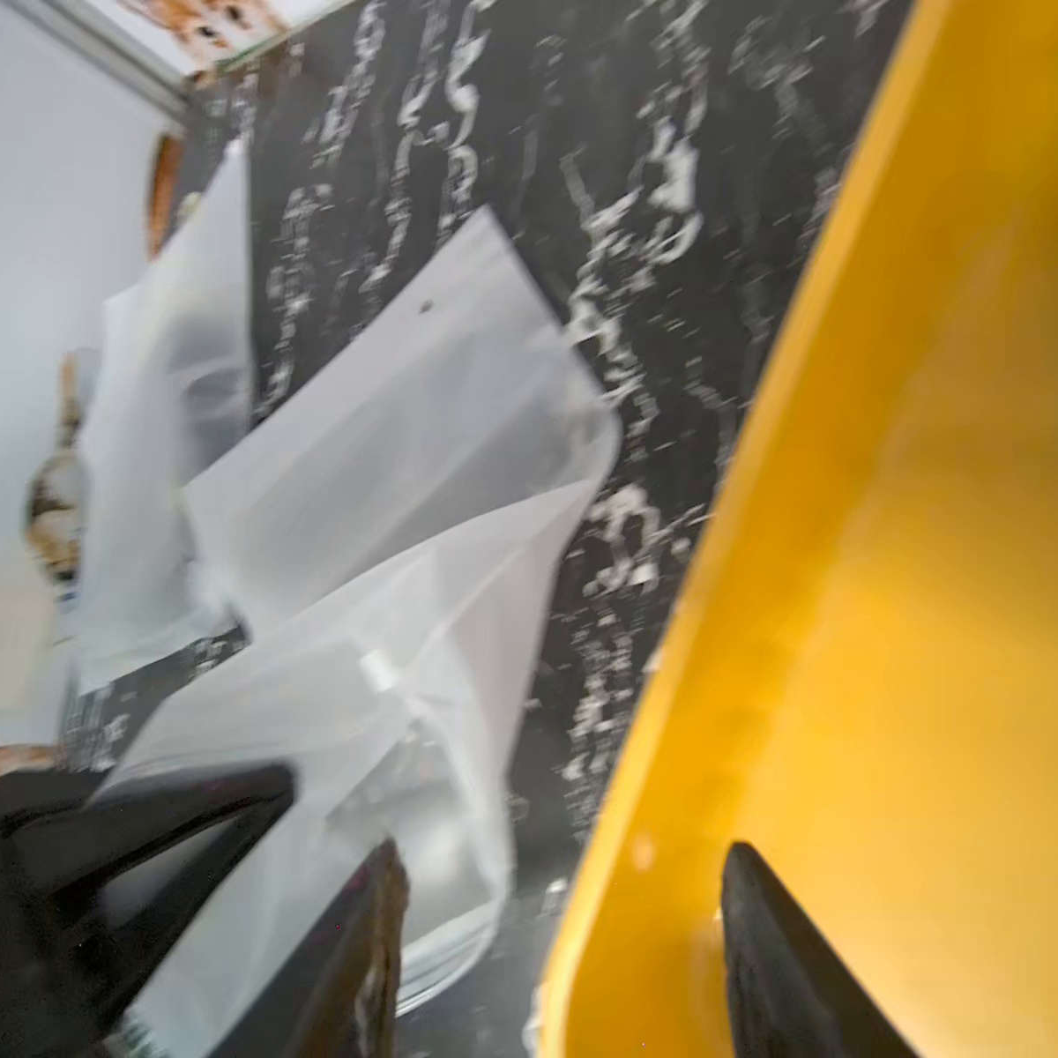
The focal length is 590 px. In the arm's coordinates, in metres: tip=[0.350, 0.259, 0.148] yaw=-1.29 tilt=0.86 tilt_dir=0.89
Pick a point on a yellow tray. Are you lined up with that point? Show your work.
Yellow tray: at (1044, 685)
Where the gripper would land, going straight down: (772, 771)
Gap right in the image ≈ 0.075 m
Gap up in the image ≈ 0.027 m
Image right, in the arm's axes = (cos(yaw), sin(yaw)) = (cos(-1.29), sin(-1.29)) = (0.277, -0.961)
Image up, in the arm's axes = (-sin(yaw), cos(yaw)) = (0.961, 0.277)
Move = gap right × image right + gap up × image up = 0.075 × (0.277, -0.961) + 0.027 × (0.961, 0.277) = (0.047, -0.065) m
Target = tip + move = (0.350, 0.259) + (0.047, -0.065) = (0.397, 0.194) m
Length of the move = √(0.047² + (-0.065)²) = 0.080 m
Lined up (within 0.02 m)? 0.080 ≥ 0.02, so no
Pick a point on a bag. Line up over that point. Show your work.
Bag: at (174, 387)
Where the gripper would land, going straight down: (772, 771)
Gap right in the image ≈ -0.375 m
Gap up in the image ≈ 0.204 m
Image right, in the arm's axes = (cos(yaw), sin(yaw)) = (cos(-1.29), sin(-1.29)) = (0.277, -0.961)
Image up, in the arm's axes = (-sin(yaw), cos(yaw)) = (0.961, 0.277)
Move = gap right × image right + gap up × image up = -0.375 × (0.277, -0.961) + 0.204 × (0.961, 0.277) = (0.092, 0.417) m
Target = tip + move = (0.350, 0.259) + (0.092, 0.417) = (0.442, 0.676) m
Length of the move = √(0.092² + 0.417²) = 0.427 m
Lined up to begin with (within 0.02 m)? 0.427 ≥ 0.02, so no
